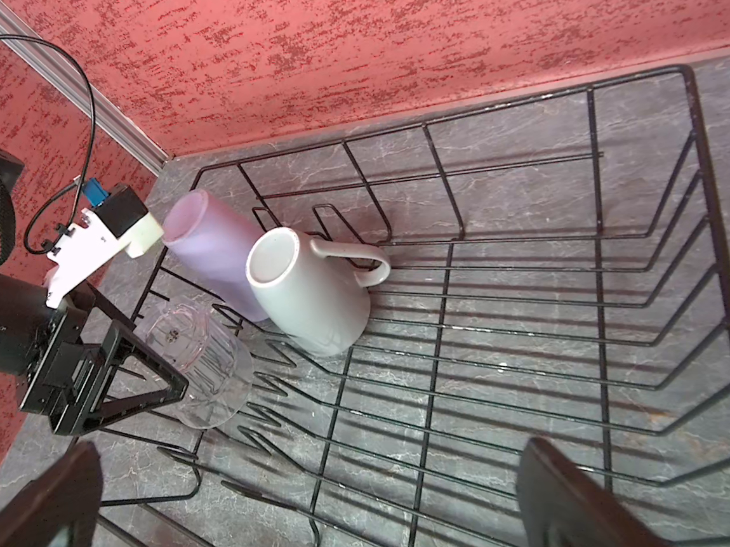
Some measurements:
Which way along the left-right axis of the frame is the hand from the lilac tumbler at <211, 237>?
Right

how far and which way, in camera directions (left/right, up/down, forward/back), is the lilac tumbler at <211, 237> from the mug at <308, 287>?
Left: 0.088 m, up: 0.035 m and forward: 0.056 m

